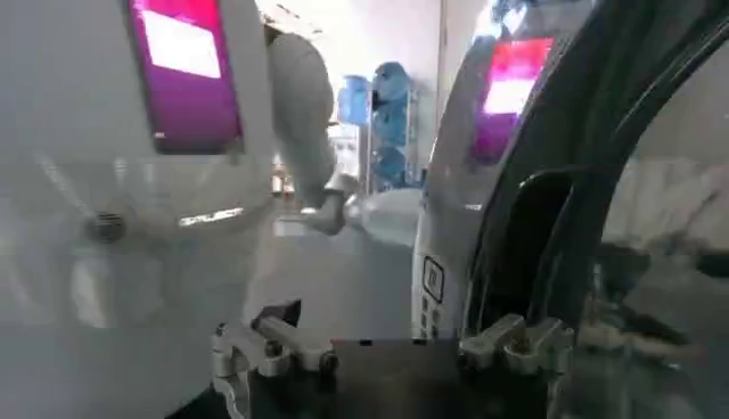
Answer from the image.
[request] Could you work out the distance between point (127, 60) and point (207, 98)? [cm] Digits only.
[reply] 6.0
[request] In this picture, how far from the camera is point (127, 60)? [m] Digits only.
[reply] 0.230
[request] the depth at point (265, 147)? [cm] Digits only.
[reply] 35.2
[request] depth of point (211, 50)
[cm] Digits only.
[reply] 29.1
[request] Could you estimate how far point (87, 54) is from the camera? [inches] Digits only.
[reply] 8.3
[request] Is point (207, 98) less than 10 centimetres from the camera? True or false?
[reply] False
